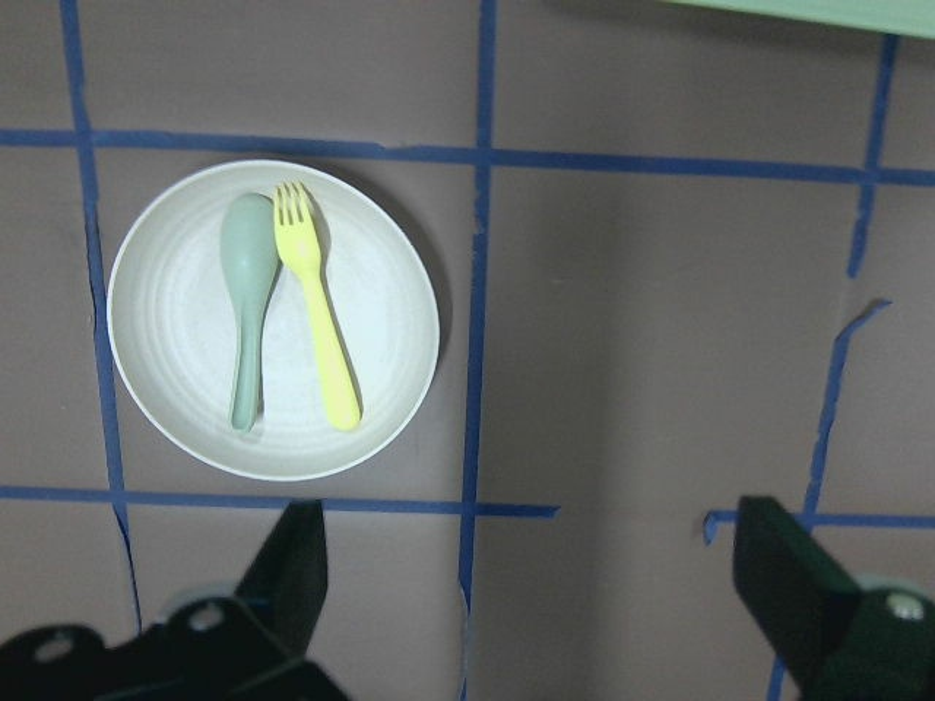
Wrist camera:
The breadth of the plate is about 7.8 inches.
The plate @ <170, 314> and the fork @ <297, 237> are 4.1 inches apart.
